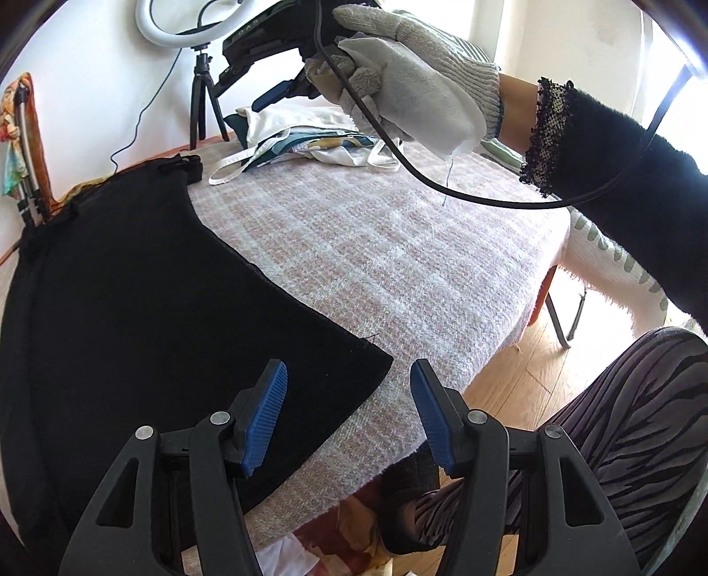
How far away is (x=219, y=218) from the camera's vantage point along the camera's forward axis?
0.24 meters

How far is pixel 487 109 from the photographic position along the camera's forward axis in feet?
0.46

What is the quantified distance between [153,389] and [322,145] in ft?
1.12

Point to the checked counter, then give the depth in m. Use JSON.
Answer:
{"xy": [398, 257], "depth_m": 0.222}

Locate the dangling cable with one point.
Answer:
[443,186]

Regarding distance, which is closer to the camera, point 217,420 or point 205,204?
point 217,420

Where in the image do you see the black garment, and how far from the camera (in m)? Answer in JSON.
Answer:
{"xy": [133, 310], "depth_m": 0.151}

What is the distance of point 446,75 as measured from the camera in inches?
5.20

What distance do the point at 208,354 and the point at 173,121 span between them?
0.56m

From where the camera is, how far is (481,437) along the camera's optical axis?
61 mm

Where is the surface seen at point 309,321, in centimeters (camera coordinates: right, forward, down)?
(-2.3, 15.6, 1.6)

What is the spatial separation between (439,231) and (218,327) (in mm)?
216

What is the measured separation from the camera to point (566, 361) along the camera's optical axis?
1.986 feet

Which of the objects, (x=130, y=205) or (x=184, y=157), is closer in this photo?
(x=130, y=205)

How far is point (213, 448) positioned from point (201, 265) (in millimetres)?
155

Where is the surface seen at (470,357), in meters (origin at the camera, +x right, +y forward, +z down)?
(0.079, 0.162, 0.042)

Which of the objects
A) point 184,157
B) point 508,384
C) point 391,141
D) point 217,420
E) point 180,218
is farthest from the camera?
point 508,384

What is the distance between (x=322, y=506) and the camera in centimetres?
10.0

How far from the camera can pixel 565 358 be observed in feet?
2.01

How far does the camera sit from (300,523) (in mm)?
93
